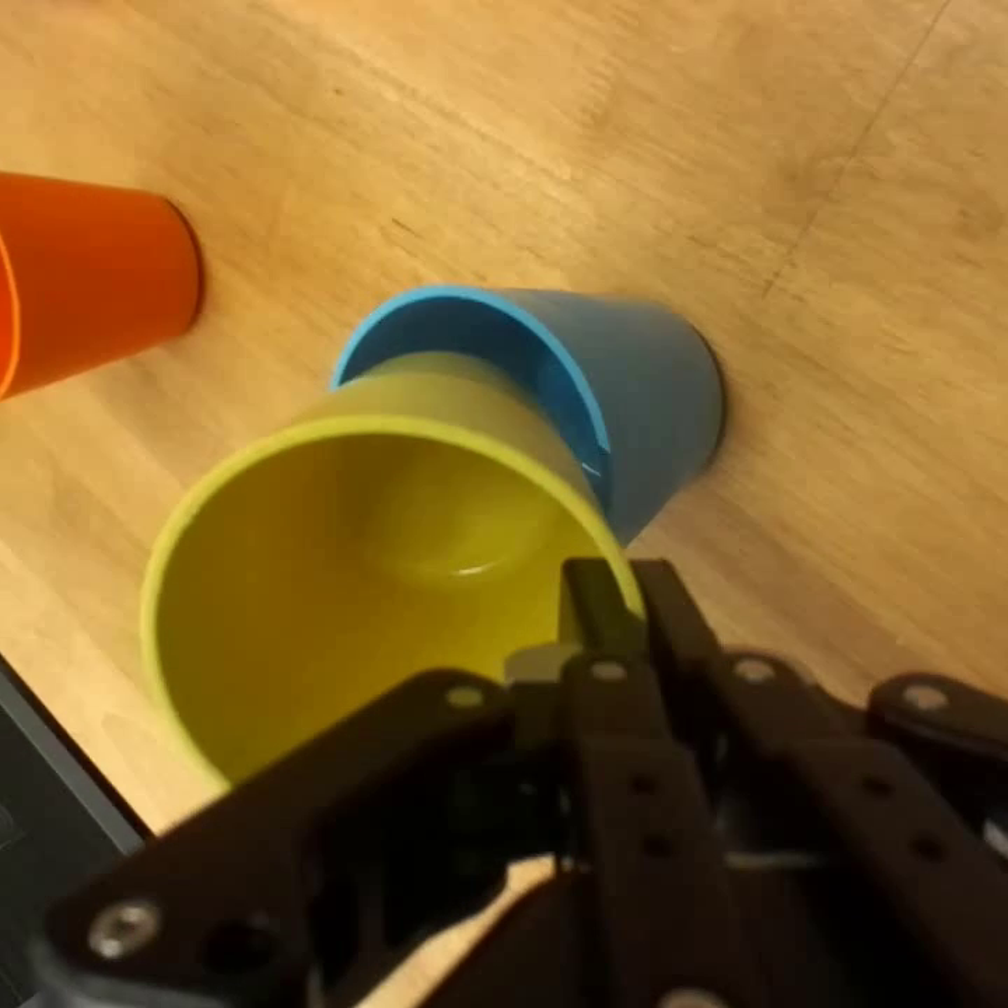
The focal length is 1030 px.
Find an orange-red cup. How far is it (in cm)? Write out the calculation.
Pixel: (42, 263)
Edges: (12, 173), (80, 370)
Span in pixels = sqrt((80 - 12)^2 + (370 - 173)^2) = 208 px
True span: about 6.5 cm
Depth = focal length * true span / span in pixels = 1030 * 6.5 / 208 = 32.2 cm
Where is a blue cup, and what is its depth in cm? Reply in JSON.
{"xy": [609, 359], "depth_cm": 21.5}
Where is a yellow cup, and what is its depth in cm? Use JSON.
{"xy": [366, 543], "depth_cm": 23.5}
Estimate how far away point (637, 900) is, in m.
0.08
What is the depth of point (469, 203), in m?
0.30
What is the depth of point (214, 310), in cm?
38.0
